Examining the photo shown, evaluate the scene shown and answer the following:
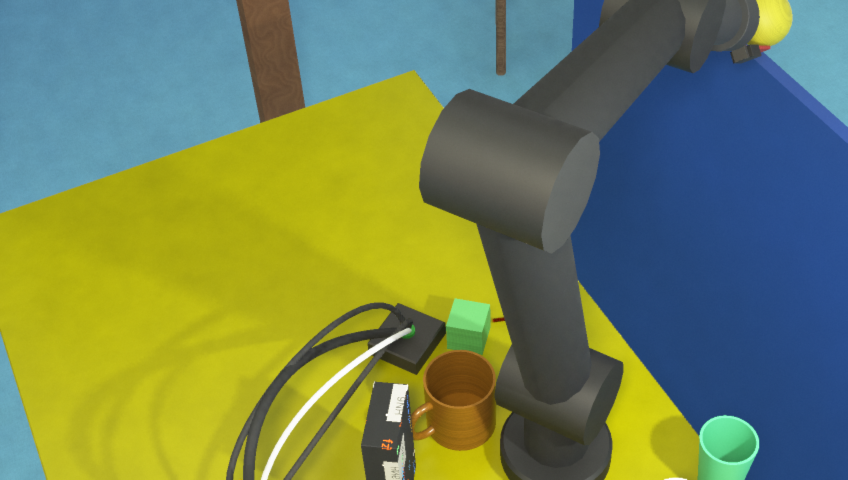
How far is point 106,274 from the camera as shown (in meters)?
1.705

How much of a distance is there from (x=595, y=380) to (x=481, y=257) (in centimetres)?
42.9

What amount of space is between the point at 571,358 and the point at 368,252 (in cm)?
55.0

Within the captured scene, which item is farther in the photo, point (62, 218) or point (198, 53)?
point (198, 53)

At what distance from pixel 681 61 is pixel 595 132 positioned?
339mm

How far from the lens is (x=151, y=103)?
3.427 metres

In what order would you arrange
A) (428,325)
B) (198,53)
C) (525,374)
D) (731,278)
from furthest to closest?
(198,53)
(731,278)
(428,325)
(525,374)

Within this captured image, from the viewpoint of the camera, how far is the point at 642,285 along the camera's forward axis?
2217 millimetres

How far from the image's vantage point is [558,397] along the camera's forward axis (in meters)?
1.292

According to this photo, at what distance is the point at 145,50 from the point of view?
359.6 centimetres

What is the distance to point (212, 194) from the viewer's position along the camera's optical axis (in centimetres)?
180.5

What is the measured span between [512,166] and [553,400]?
450 millimetres

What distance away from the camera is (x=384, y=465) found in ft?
4.303

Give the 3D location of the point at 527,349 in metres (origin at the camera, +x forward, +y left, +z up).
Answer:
(1.195, -0.103, -0.109)

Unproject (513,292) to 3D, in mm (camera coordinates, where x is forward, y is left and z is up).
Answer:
(1085, -81, -47)

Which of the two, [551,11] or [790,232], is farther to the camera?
[551,11]

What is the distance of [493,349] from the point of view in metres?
1.581
